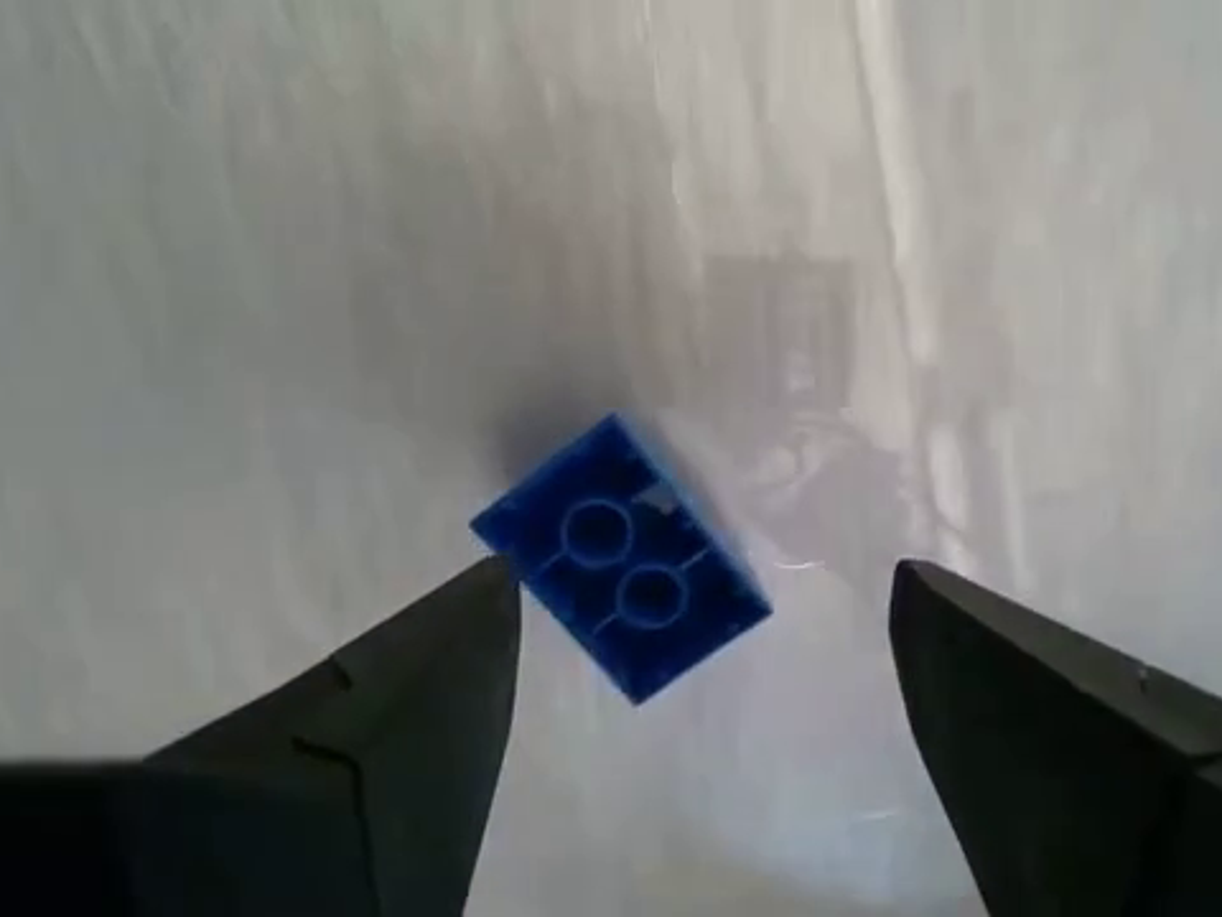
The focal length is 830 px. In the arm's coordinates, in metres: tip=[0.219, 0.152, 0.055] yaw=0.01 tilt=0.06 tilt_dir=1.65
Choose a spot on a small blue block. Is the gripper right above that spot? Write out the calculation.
Small blue block: at (619, 559)
Spot straight below the gripper: (693, 513)
Offset right in the picture ≈ -0.012 m
Offset up in the picture ≈ -0.008 m
Picture right, in the arm's axes = (cos(yaw), sin(yaw)) = (cos(0.01), sin(0.01)) = (1.000, 0.010)
Picture up, in the arm's axes = (-sin(yaw), cos(yaw)) = (-0.010, 1.000)
Move = offset right * picture right + offset up * picture up = -0.012 * (1.000, 0.010) + (-0.008) * (-0.010, 1.000) = (-0.012, -0.008) m
New position = tip + move = (0.219, 0.152) + (-0.012, -0.008) = (0.207, 0.144) m
Length of the move = sqrt((-0.012)^2 + (-0.008)^2) = 0.014 m
Lined up (within 0.02 m)? 0.014 < 0.02, so yes
